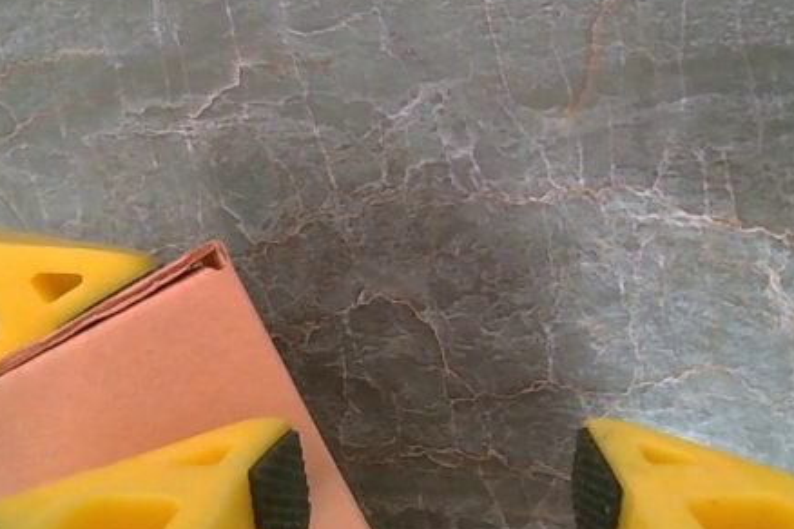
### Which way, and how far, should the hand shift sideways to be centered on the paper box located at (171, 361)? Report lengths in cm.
left by 3.5 cm

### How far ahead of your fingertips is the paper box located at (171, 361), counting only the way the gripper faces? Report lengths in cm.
approximately 0.6 cm

